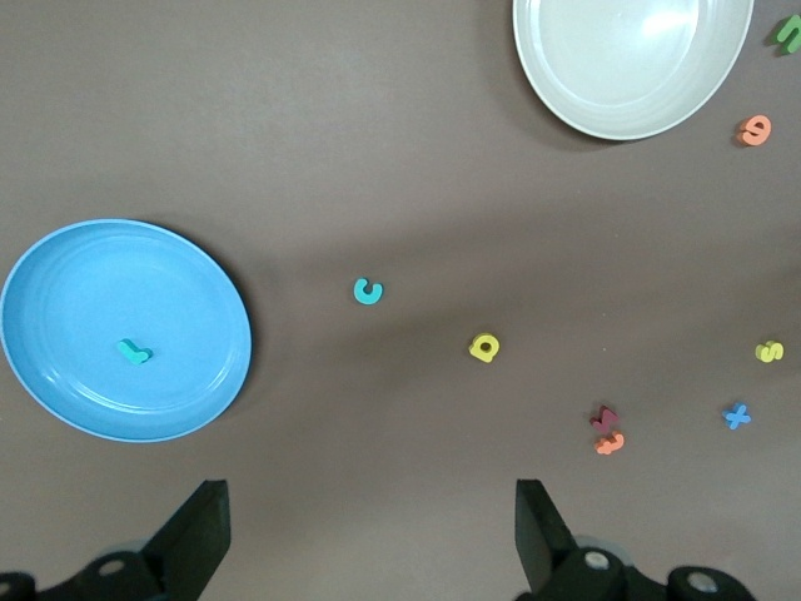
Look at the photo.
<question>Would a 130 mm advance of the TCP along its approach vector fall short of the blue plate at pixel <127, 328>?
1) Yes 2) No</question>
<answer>1)</answer>
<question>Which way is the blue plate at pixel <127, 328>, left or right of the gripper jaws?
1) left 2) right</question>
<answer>1)</answer>
